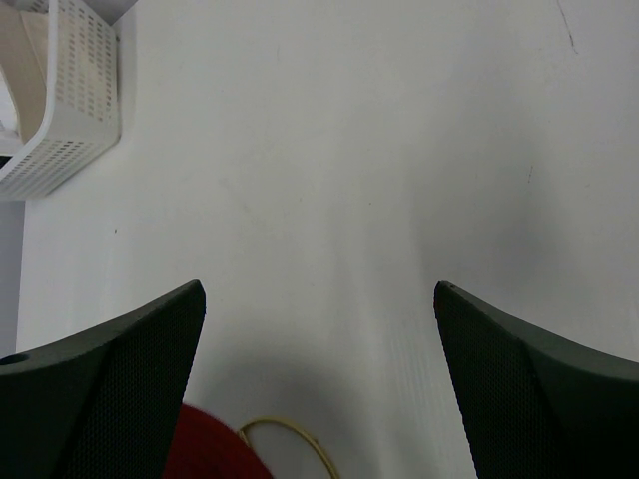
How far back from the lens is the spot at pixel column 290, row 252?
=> 348 mm.
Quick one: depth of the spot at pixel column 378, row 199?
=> 303 mm.
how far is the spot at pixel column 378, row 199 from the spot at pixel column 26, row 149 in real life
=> 452 mm.
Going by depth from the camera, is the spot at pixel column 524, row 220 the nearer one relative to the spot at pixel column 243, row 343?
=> Yes.
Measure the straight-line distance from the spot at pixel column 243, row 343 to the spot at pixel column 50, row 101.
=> 365 mm.
